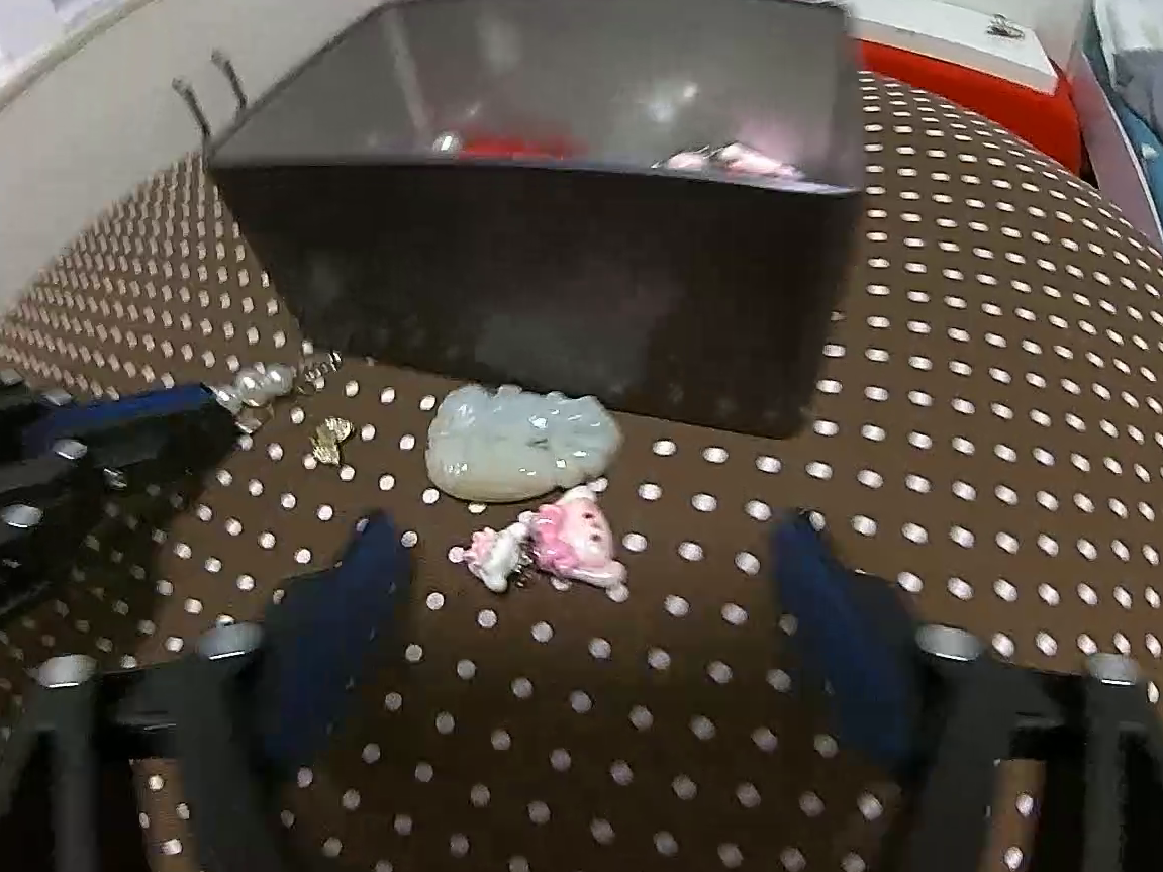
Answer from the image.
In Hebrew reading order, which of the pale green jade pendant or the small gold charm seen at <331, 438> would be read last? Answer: the small gold charm
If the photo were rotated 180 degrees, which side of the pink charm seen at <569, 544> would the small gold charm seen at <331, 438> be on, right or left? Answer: right
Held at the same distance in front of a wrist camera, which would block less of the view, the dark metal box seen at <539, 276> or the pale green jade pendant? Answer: the pale green jade pendant
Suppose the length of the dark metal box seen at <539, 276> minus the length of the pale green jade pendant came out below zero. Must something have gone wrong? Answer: yes
